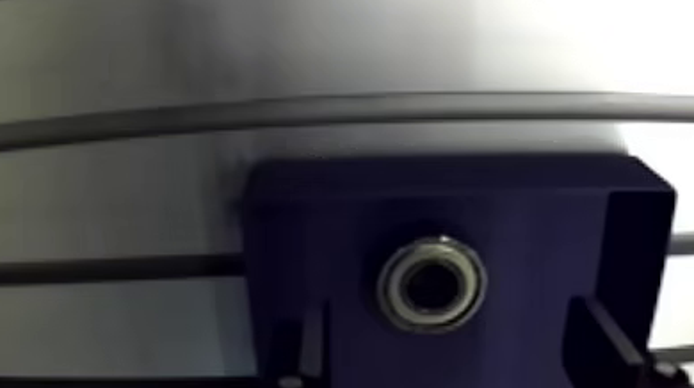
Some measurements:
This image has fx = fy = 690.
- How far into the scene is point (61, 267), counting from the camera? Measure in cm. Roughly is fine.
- Point (61, 267) sits about 23 centimeters away.
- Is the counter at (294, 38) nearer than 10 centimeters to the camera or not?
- no
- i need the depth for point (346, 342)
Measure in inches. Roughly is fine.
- That's 9 inches.
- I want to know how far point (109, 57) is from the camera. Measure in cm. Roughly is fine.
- Its depth is about 19 centimeters.
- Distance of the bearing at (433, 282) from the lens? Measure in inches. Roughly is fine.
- 8 inches or so.
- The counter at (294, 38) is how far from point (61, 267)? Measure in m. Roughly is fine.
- It comes to 0.12 meters.
